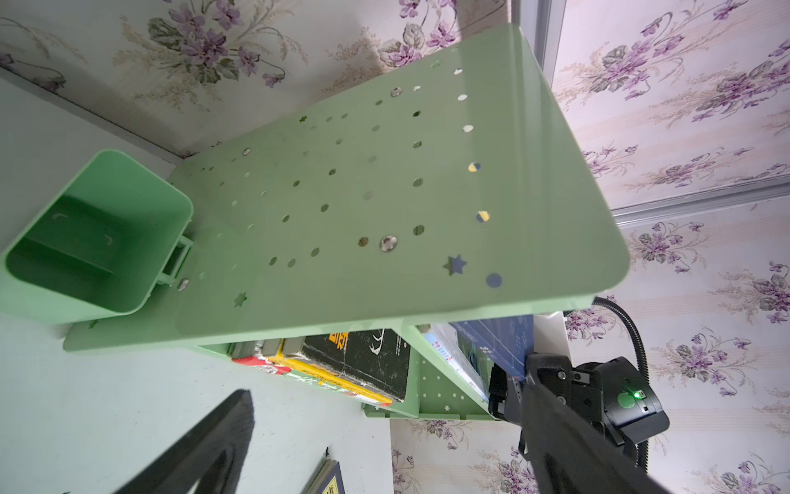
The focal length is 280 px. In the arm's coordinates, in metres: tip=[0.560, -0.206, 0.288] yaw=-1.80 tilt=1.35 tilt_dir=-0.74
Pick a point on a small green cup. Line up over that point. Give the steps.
Small green cup: pixel (85, 239)
Going straight down, the gripper lands at: (17, 420)
Offset right in the image ~ -0.026 m (measured parallel to the ground, though from here the point appears right of the landing spot)
Offset up in the image ~ 0.118 m
Image right, in the arm's axes = (cos(yaw), sin(yaw)) = (cos(-1.80), sin(-1.80)) = (-0.227, -0.974)
Image up, in the arm's axes = (-sin(yaw), cos(yaw)) = (0.974, -0.227)
Move = offset right * image right + offset up * image up = -0.026 * (-0.227, -0.974) + 0.118 * (0.974, -0.227) = (0.121, -0.001) m
New position = tip + move = (0.560, -0.206) + (0.121, -0.001) = (0.681, -0.207) m
Length of the move = sqrt(0.121**2 + (-0.001)**2) = 0.121 m
Lined up before moving (within 0.02 m)? 0.121 >= 0.02, so no
